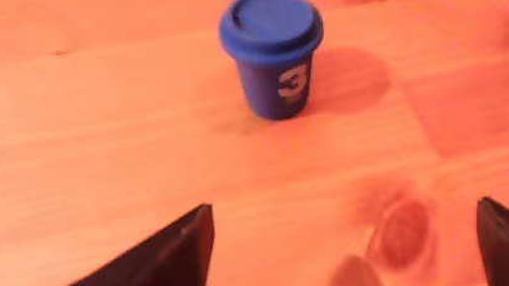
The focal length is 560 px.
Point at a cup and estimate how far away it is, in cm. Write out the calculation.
Pixel: (270, 29)
Endpoints: (222, 41), (310, 63)
Size in the image = sqrt((310 - 222)**2 + (63 - 41)**2) = 91 px
Physical size ~ 3.0 cm
Distance from the camera = focal length * physical size / size in the image = 560 * 3.0 / 91 = 18.5 cm
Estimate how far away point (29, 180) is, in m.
0.192
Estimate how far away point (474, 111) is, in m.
0.211
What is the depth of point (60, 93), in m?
0.219
